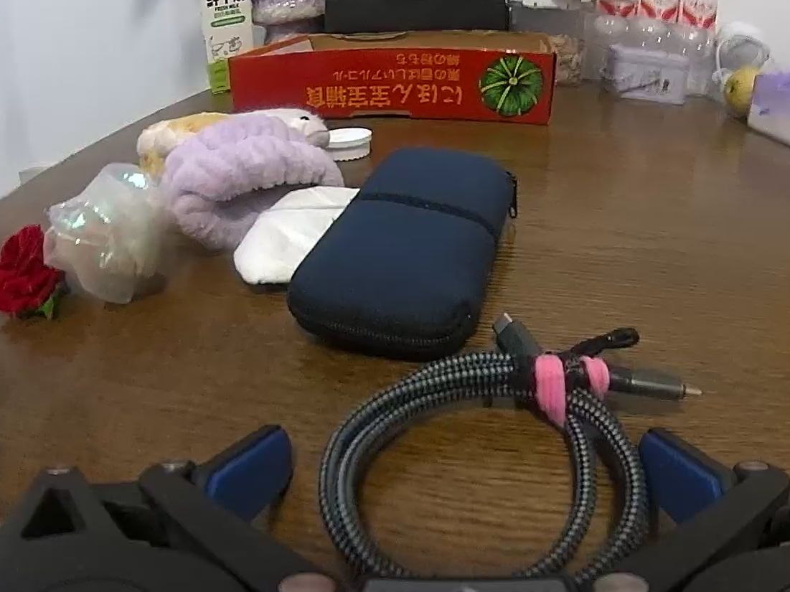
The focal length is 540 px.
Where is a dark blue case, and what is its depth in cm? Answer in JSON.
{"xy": [395, 281], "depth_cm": 19.4}
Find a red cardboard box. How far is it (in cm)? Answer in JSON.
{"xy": [438, 74], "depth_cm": 46.3}
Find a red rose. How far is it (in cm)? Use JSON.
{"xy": [24, 281], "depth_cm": 20.3}
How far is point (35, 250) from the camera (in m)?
0.21
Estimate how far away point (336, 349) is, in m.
0.20
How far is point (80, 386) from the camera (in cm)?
17.5
